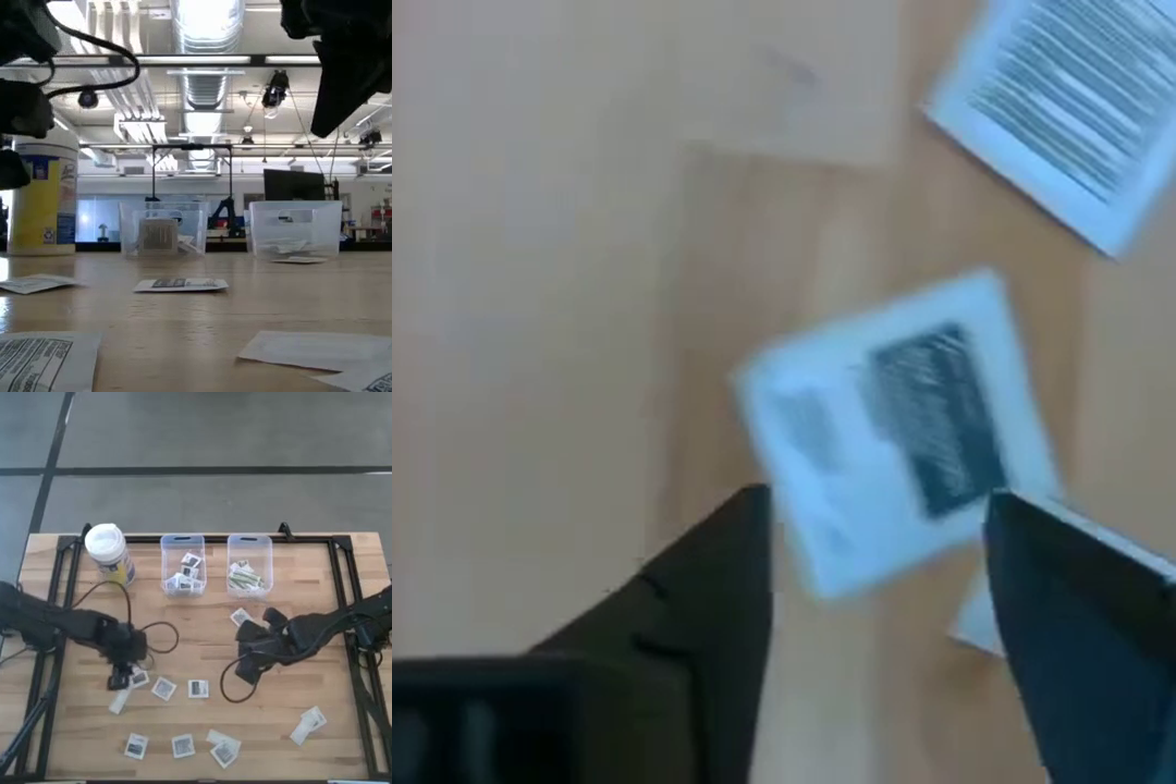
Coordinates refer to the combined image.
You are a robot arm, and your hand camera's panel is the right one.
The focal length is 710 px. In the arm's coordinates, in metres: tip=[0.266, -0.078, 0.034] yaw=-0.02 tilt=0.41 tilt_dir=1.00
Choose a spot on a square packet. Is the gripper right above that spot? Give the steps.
Square packet: at (898, 425)
Where the gripper would land: (841, 494)
Offset right in the picture ≈ 0.012 m
Offset up in the picture ≈ 0.014 m
Picture right, in the arm's axes = (cos(yaw), sin(yaw)) = (cos(-0.02), sin(-0.02)) = (1.000, -0.020)
Picture up, in the arm's axes = (-sin(yaw), cos(yaw)) = (0.020, 1.000)
Move = offset right × picture right + offset up × picture up = 0.012 × (1.000, -0.020) + 0.014 × (0.020, 1.000) = (0.012, 0.014) m
Goal = tip + move = (0.266, -0.078) + (0.012, 0.014) = (0.278, -0.064) m
Length of the move = √(0.012² + 0.014²) = 0.018 m
Lined up (within 0.02 m)? 0.018 < 0.02, so yes
